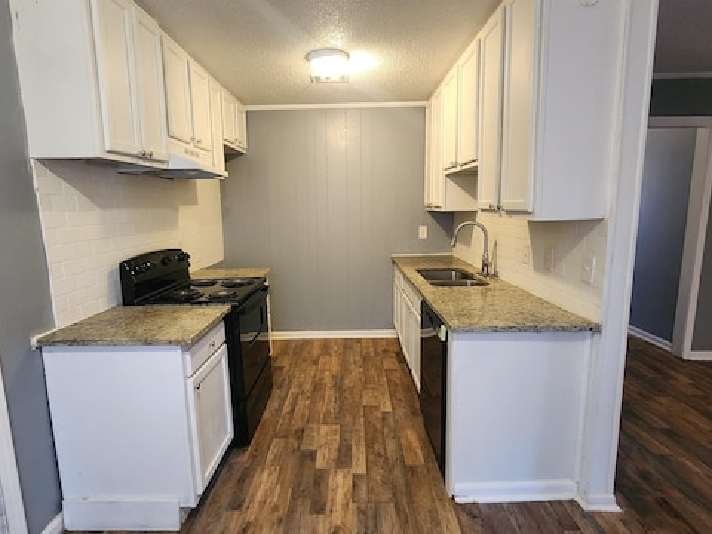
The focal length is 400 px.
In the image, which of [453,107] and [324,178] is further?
[324,178]

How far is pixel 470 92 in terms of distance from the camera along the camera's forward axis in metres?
2.50

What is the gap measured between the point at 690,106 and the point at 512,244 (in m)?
2.22

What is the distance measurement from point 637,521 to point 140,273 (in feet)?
9.10

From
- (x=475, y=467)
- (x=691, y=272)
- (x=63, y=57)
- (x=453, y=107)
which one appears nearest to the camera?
(x=63, y=57)

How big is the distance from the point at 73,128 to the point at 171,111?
2.41 feet

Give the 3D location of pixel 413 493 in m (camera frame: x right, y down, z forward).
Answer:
(0.28, 1.12, 2.01)

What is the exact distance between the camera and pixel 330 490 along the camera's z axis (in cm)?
204

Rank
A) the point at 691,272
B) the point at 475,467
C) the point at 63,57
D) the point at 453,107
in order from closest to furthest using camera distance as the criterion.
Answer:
the point at 63,57, the point at 475,467, the point at 453,107, the point at 691,272

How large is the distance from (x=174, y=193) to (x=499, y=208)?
2333mm

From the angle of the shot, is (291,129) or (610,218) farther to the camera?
(291,129)

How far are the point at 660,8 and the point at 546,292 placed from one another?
1.67 metres

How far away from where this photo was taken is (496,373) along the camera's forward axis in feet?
6.22

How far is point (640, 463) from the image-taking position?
2215 mm

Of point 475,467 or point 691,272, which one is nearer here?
point 475,467

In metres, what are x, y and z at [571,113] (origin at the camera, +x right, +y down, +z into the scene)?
(0.91, -0.65, 1.72)

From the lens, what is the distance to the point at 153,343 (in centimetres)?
167

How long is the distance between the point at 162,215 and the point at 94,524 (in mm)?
1858

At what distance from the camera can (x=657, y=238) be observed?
4137 millimetres

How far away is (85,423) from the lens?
1745 millimetres

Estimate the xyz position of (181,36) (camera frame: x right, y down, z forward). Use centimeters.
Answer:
(-101, -134, 233)

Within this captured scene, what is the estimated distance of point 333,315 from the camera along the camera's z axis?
4309 millimetres

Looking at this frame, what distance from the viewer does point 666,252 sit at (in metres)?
4.01
